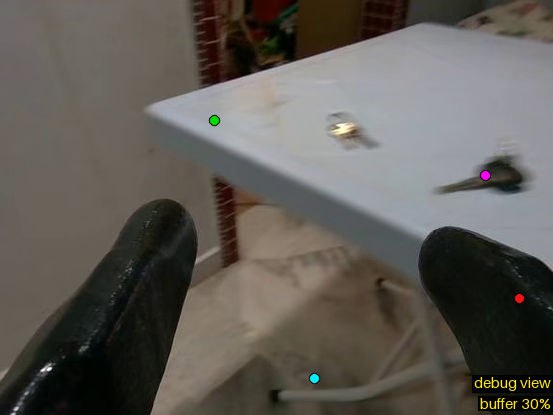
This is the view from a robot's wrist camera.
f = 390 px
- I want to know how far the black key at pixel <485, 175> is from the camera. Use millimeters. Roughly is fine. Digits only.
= 331
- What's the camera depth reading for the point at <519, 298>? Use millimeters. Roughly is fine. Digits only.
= 68
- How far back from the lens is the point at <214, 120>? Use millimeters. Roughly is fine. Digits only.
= 452
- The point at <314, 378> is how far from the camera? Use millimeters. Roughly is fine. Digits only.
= 963
